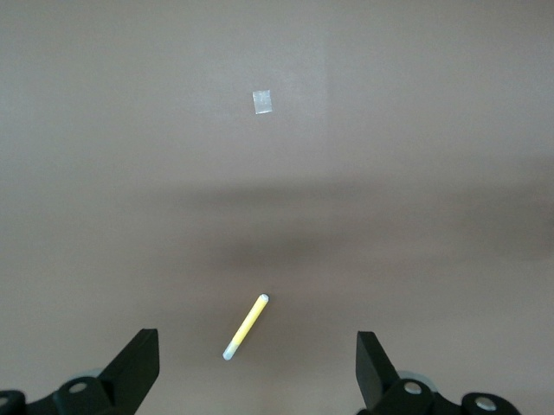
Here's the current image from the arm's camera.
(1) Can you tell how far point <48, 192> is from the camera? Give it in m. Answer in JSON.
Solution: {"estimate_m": 0.501}
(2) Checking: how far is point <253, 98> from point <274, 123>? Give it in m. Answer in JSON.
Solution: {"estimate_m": 0.045}
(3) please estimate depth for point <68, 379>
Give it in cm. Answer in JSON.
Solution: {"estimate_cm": 58.3}
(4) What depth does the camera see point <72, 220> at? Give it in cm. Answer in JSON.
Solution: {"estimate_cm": 51.2}
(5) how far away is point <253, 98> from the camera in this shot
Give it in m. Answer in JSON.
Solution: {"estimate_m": 0.469}
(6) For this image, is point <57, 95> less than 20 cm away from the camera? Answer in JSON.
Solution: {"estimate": false}
